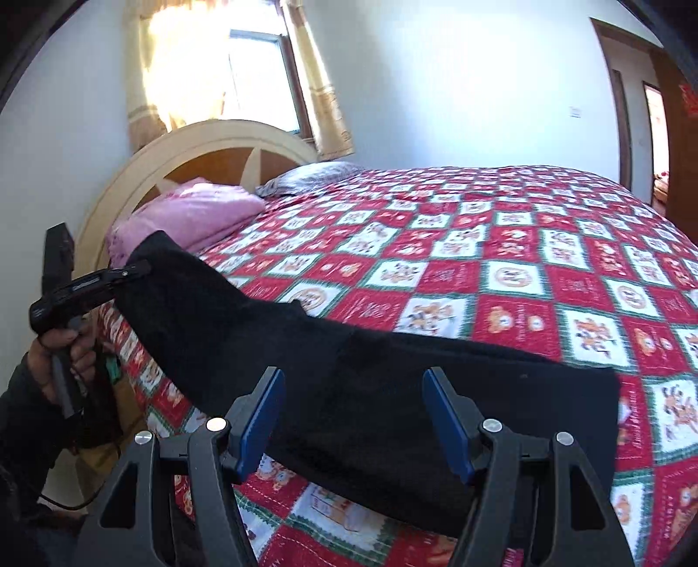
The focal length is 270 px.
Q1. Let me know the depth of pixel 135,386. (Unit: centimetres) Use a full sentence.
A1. In camera coordinates, pixel 135,386 has a depth of 32.2 centimeters.

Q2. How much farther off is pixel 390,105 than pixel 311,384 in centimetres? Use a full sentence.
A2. The offset in depth of pixel 390,105 relative to pixel 311,384 is 170.3 centimeters.

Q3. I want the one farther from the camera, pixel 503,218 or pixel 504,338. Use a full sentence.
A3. Of the pair pixel 503,218 and pixel 504,338, the one farther out is pixel 503,218.

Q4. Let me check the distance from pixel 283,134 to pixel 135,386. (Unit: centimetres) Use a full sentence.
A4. Pixel 135,386 lies at a distance from pixel 283,134 of about 163.8 centimeters.

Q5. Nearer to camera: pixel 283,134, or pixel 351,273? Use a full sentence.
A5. Out of pixel 283,134 and pixel 351,273, closest to the camera is pixel 351,273.

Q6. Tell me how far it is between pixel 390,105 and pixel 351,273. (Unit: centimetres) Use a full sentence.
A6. From pixel 390,105 to pixel 351,273 it is 231.3 centimeters.

